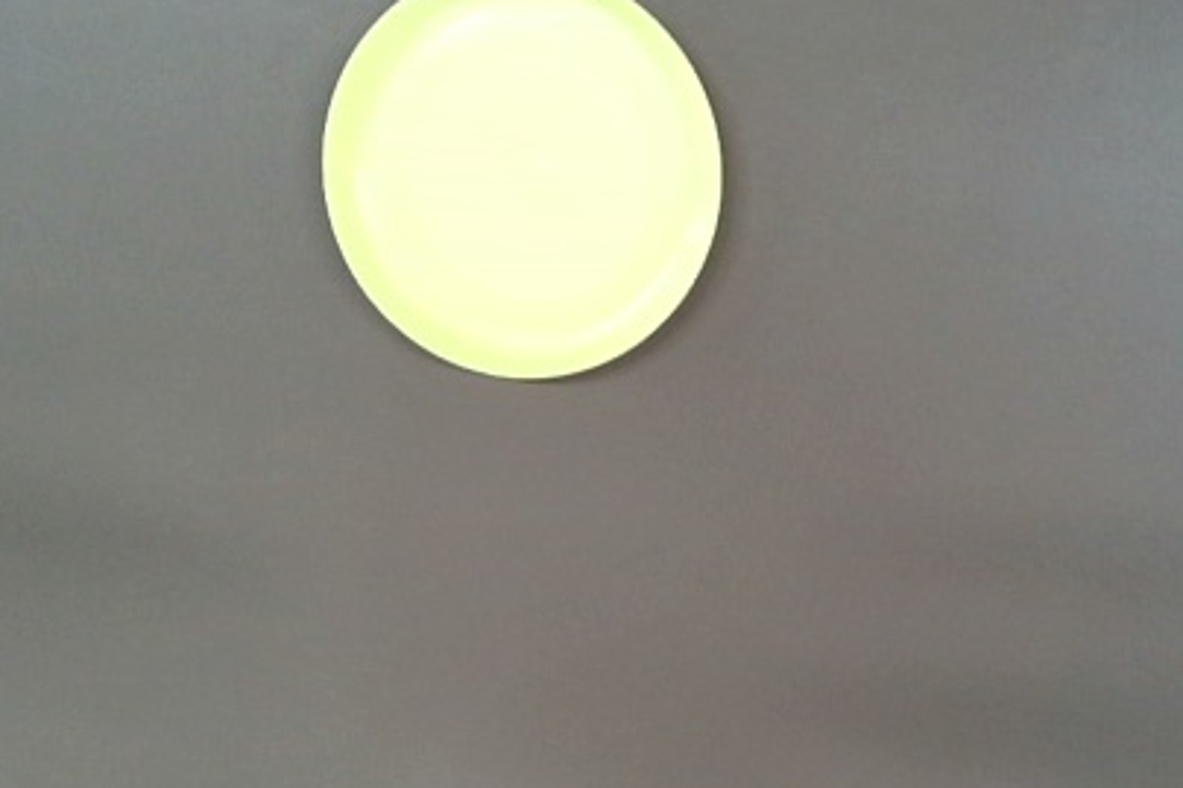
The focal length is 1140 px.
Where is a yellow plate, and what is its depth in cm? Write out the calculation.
Location: (519, 147)
Endpoints: (323, 169), (718, 169)
Apparent span = 718 - 323 = 395 px
Real span ≈ 18.5 cm
Depth = focal length * real span / apparent span = 1140 * 18.5 / 395 = 53.4 cm
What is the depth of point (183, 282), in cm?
55.9
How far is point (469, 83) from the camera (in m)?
0.525
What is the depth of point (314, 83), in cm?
53.1
